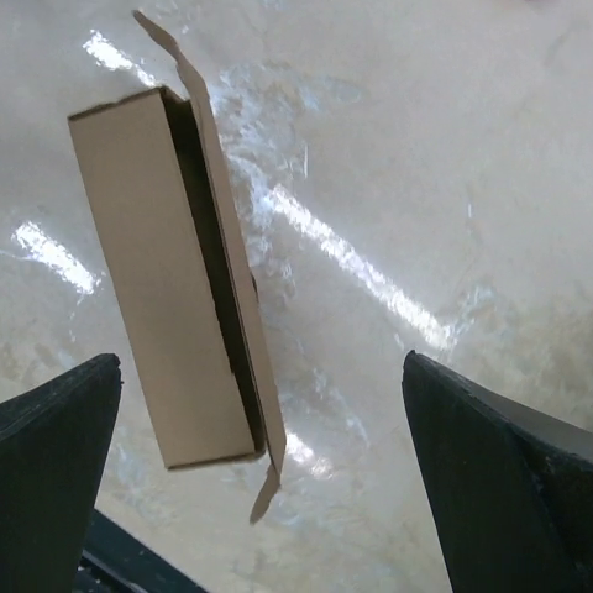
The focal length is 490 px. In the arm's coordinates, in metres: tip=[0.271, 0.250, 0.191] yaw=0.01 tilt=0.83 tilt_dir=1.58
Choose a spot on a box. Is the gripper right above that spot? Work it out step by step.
Box: at (148, 148)
Going straight down, the gripper lands at: (260, 317)
Offset right in the image ≈ -0.051 m
Offset up in the image ≈ 0.085 m
Image right, in the arm's axes = (cos(yaw), sin(yaw)) = (cos(0.01), sin(0.01)) = (1.000, 0.010)
Image up, in the arm's axes = (-sin(yaw), cos(yaw)) = (-0.010, 1.000)
Move = offset right × image right + offset up × image up = -0.051 × (1.000, 0.010) + 0.085 × (-0.010, 1.000) = (-0.052, 0.084) m
New position = tip + move = (0.271, 0.250) + (-0.052, 0.084) = (0.219, 0.334) m
Length of the move = √((-0.052)² + 0.084²) = 0.099 m
Lined up (within 0.02 m)? 0.099 ≥ 0.02, so no
